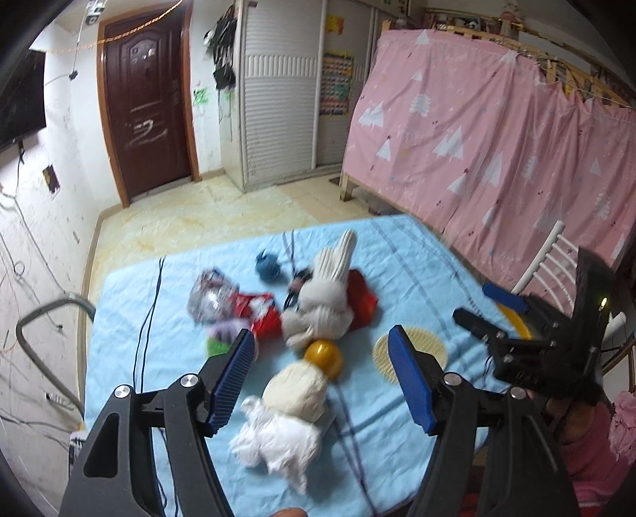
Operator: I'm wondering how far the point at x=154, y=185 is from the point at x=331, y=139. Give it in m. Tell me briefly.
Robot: Approximately 1.910 m.
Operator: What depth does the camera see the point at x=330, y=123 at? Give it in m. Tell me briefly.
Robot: 2.111 m, roughly.
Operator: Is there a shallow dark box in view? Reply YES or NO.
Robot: NO.
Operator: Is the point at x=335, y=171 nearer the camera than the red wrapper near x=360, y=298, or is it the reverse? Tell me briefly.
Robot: The red wrapper near x=360, y=298 is closest.
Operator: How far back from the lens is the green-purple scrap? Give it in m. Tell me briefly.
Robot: About 0.195 m from the camera.
